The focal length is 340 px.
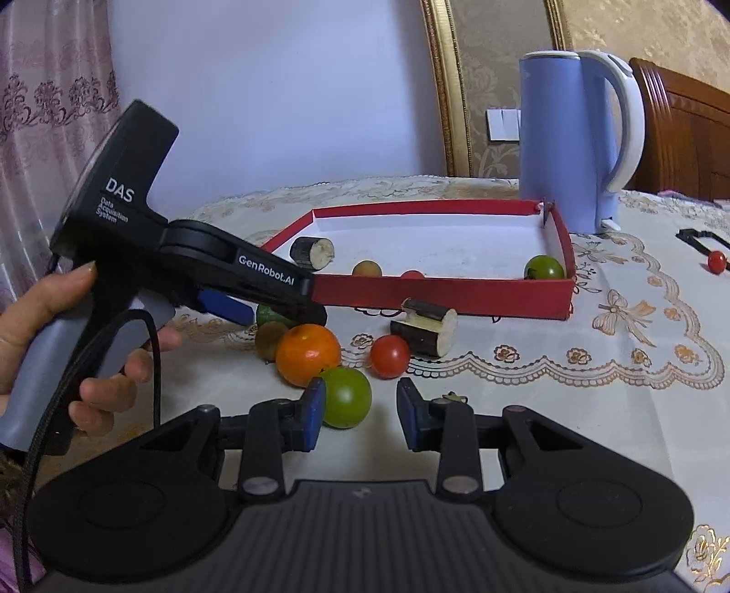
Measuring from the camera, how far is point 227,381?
23.9 cm

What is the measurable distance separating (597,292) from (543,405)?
0.483 ft

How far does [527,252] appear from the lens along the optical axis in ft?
1.069

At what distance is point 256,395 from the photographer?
223 mm

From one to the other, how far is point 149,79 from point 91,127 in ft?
1.012

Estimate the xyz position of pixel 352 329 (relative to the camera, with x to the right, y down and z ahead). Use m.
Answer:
(-0.006, 0.020, 0.272)

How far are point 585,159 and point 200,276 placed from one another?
1.346 ft

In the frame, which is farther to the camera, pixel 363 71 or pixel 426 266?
pixel 363 71

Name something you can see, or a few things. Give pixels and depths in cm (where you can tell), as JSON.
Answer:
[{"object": "small red ball", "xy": [716, 261]}, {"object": "red tomato", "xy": [389, 357], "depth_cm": 21.0}, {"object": "green tomato", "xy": [346, 397], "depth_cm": 17.8}, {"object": "blue kettle", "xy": [570, 137], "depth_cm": 30.9}, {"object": "lace-patterned cloth", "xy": [639, 356]}, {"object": "red tray", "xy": [438, 292], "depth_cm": 25.6}]

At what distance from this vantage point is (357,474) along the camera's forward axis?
0.524 ft

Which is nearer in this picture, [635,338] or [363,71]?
[635,338]

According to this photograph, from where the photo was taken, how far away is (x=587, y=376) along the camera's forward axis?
0.591 feet

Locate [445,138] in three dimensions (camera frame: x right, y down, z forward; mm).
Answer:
(234, -451, 834)

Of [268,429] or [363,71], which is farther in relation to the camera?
[363,71]

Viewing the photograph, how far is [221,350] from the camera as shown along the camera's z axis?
27.7cm

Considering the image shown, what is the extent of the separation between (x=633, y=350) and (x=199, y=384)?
0.327 m

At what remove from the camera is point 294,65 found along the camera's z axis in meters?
0.880

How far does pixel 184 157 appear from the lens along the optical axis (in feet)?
3.640
